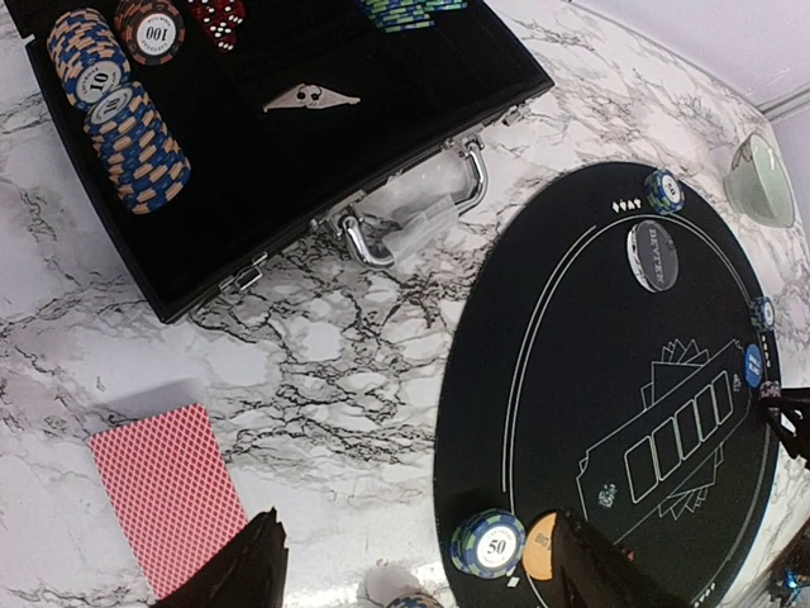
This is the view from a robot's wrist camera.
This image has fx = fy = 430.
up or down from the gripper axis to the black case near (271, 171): up
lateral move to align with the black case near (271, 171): left: 7.3 cm
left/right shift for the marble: left: 5.4 cm
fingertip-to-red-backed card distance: 14.1 cm
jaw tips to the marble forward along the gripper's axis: 12.4 cm
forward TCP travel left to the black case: 14.9 cm
